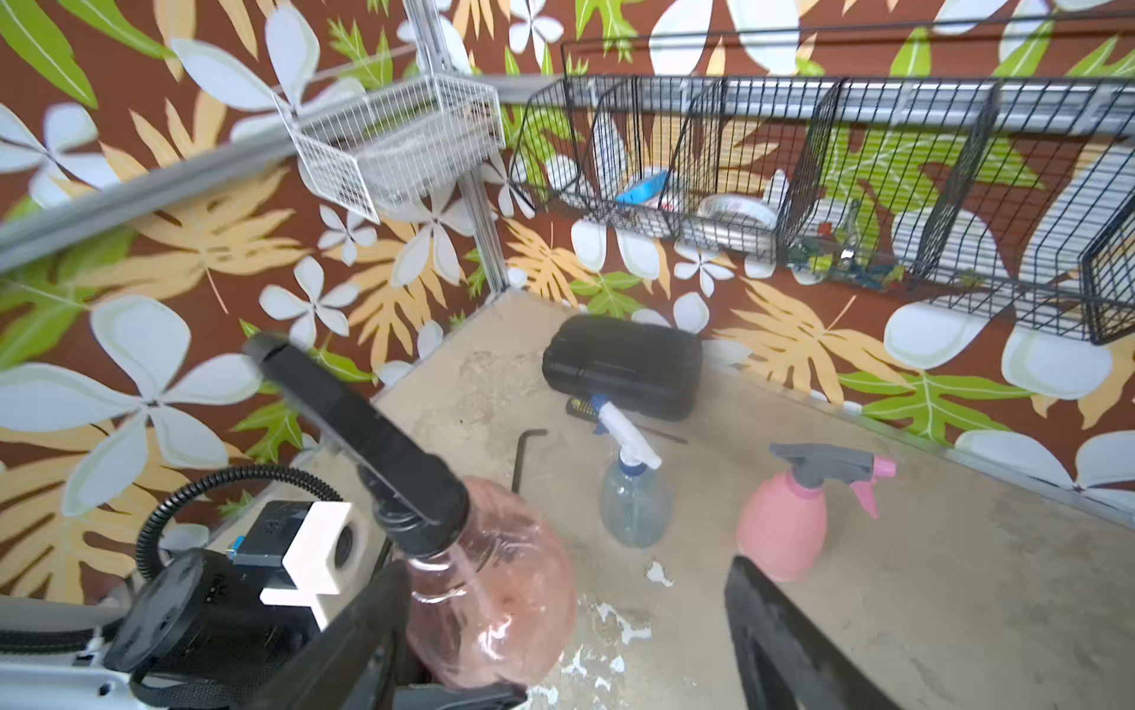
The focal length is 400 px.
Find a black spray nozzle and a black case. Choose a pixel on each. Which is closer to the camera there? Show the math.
Black spray nozzle: pixel (420, 494), depth ≈ 13.2 cm
Black case: pixel (636, 363), depth ≈ 61.7 cm
Comparison: 13.2 < 61.7
Closer: black spray nozzle
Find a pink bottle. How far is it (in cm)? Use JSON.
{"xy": [782, 526], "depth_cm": 39.8}
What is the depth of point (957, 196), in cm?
38.7
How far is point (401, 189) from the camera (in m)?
0.538
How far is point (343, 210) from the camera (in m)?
0.651
